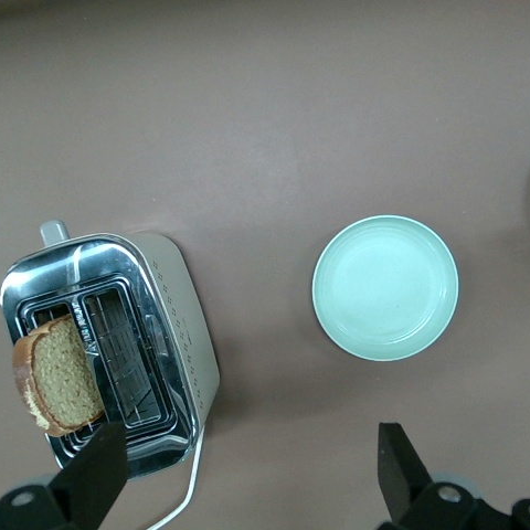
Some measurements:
the bread slice at [54, 381] offset left or right of the gripper = 199 millimetres left
gripper-frame in-plane TCP move to the toaster at [126, 289] = 139 millimetres left; 21 millimetres up
end effector approach distance the toaster at [126, 289] = 250 millimetres
distance camera to the bread slice at [54, 381] = 392 millimetres
